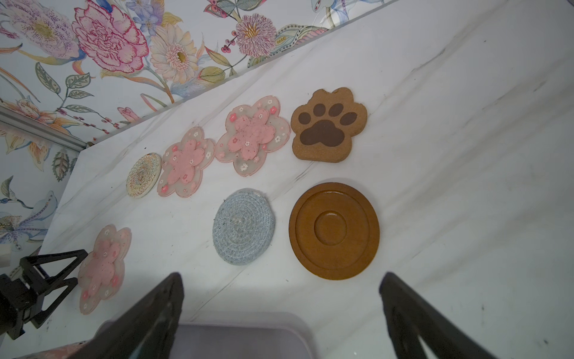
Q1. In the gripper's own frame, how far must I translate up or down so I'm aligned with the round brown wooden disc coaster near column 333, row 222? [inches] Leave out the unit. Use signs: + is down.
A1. 3.2

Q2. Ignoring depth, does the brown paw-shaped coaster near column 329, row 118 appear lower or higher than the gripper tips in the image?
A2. higher

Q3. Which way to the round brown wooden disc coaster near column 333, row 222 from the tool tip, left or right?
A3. right

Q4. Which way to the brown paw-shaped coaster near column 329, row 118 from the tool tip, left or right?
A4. right

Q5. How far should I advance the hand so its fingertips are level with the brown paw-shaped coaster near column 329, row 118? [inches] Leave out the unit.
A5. 9.7

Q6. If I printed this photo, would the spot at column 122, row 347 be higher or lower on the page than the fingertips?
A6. lower

